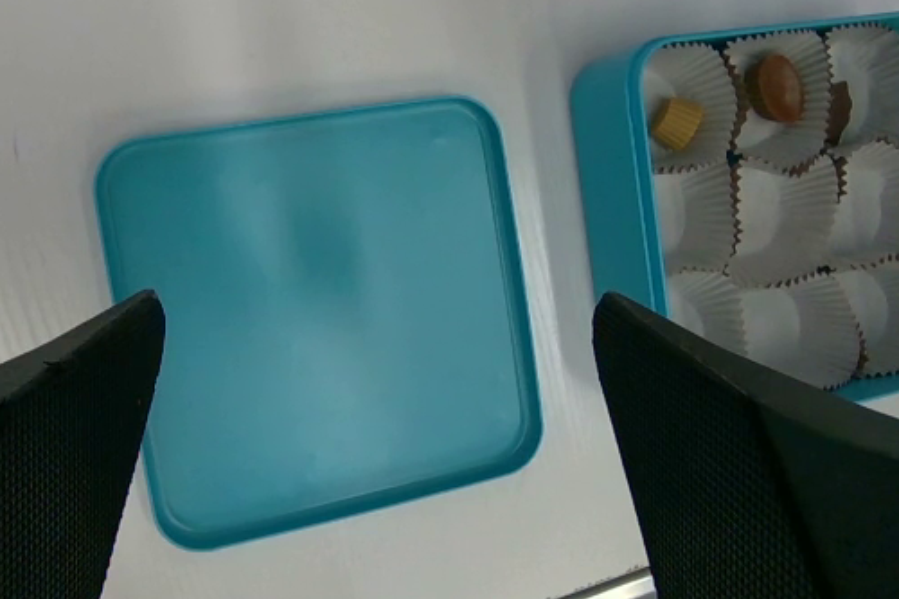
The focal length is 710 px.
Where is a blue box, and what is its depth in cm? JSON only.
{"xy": [614, 153], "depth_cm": 32.4}
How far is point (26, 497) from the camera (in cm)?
9.2
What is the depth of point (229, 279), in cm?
31.9
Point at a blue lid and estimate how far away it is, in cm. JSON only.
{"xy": [329, 256], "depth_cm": 32.9}
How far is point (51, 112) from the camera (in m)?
0.30
